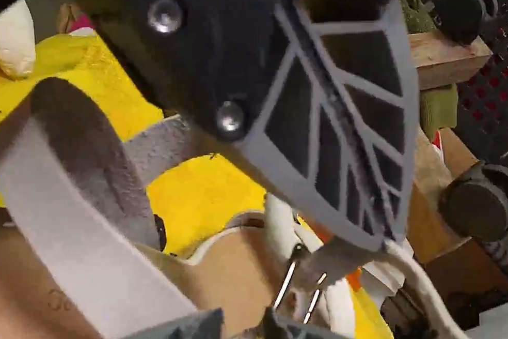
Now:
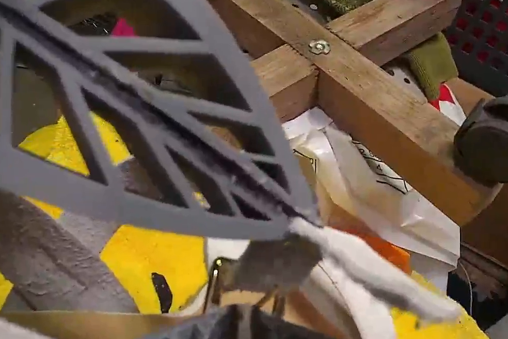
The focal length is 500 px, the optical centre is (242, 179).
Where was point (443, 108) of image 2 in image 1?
[436, 152]
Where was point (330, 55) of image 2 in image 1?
hidden
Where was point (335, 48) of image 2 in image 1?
hidden
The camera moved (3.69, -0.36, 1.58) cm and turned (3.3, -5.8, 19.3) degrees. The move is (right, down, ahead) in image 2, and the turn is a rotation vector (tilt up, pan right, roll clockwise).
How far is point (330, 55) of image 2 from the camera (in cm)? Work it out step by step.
Match in image 1: hidden, so can't triangulate
Depth by eye ≈ 37.6 cm
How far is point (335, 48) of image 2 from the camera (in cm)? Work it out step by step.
Match in image 1: hidden, so can't triangulate
Depth by eye ≈ 38.1 cm
